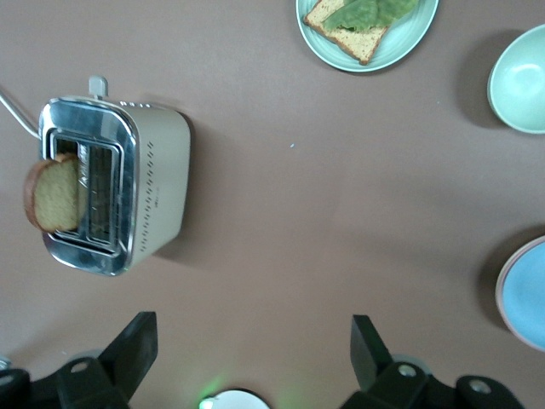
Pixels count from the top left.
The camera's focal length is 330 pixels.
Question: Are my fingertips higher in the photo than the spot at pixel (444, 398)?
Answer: Yes.

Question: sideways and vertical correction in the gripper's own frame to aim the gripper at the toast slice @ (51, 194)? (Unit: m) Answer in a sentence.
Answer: The in-plane displacement from the gripper axis to the toast slice @ (51, 194) amounts to 0.286 m to the left and 0.056 m up.

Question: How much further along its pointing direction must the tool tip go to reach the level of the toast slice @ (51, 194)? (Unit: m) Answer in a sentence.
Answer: Depth-wise, along the approach, the toast slice @ (51, 194) lies in front of the fingers by 0.275 m.

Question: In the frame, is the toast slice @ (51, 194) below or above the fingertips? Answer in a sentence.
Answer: In the frame, the toast slice @ (51, 194) is above the fingertips.

